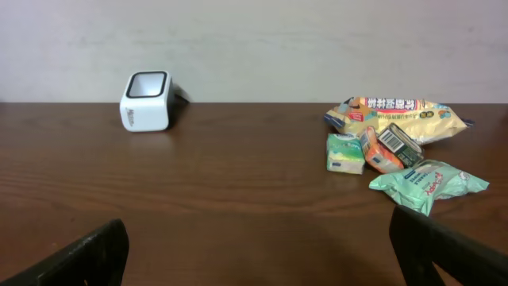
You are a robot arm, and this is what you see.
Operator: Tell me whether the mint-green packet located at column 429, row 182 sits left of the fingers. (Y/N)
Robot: N
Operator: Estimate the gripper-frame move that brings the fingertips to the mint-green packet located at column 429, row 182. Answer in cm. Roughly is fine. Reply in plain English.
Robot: In gripper coordinates, the offset from the fingertips to the mint-green packet located at column 429, row 182 is 22 centimetres to the right, 10 centimetres down and 20 centimetres forward.
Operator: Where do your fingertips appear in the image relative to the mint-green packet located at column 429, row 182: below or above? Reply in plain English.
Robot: In the image, the fingertips are below the mint-green packet located at column 429, row 182.
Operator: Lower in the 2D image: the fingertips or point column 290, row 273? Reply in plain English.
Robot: In the 2D image, point column 290, row 273 appears lower than the fingertips.
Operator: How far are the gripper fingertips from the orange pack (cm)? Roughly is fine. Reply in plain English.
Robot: The straight-line distance between the gripper tips and the orange pack is 33 centimetres.
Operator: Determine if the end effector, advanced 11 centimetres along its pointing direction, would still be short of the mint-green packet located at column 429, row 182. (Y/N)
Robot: Y
